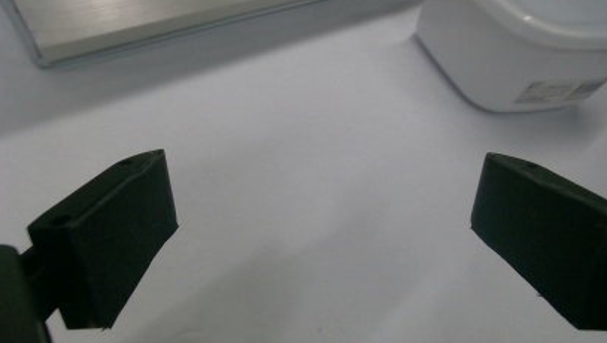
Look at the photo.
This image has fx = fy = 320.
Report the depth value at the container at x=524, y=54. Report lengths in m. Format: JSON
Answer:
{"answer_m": 0.189}
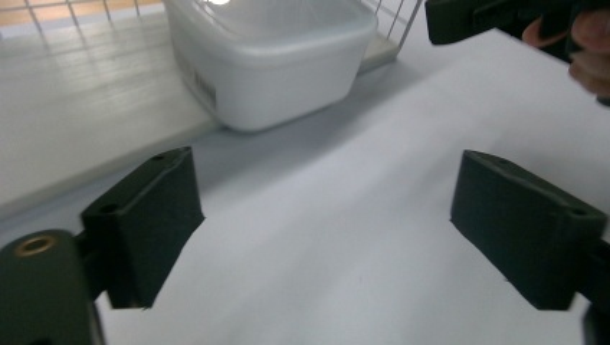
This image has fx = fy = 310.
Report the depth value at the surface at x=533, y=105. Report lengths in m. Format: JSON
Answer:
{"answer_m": 0.335}
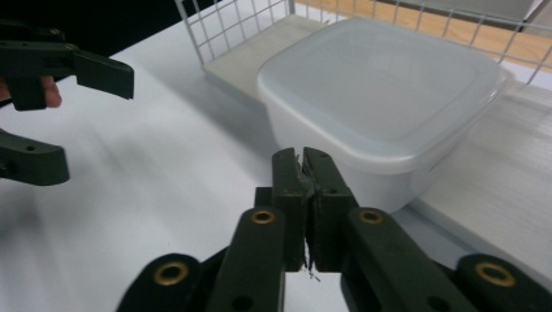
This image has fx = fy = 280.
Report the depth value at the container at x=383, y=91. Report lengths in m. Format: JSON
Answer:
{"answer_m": 0.164}
